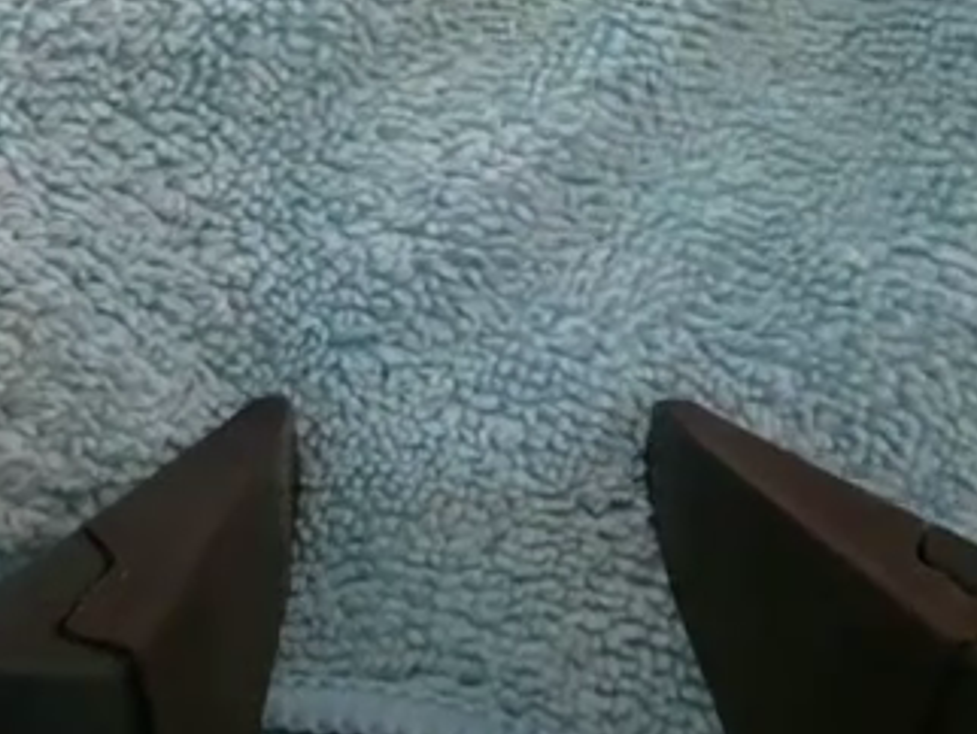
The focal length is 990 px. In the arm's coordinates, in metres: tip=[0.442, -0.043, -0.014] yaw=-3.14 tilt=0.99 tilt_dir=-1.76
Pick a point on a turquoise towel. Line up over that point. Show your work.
Turquoise towel: pixel (562, 77)
Where the gripper would land: (475, 452)
Offset right in the picture ≈ 0.008 m
Offset up in the picture ≈ 0.046 m
Picture right, in the arm's axes = (cos(yaw), sin(yaw)) = (cos(-3.14), sin(-3.14)) = (-1.000, -0.002)
Picture up, in the arm's axes = (-sin(yaw), cos(yaw)) = (0.002, -1.000)
Move = offset right × picture right + offset up × picture up = 0.008 × (-1.000, -0.002) + 0.046 × (0.002, -1.000) = (-0.008, -0.046) m
New position = tip + move = (0.442, -0.043) + (-0.008, -0.046) = (0.434, -0.089) m
Length of the move = √((-0.008)² + (-0.046)²) = 0.047 m
Lined up already (within 0.02 m)? 0.047 ≥ 0.02, so no
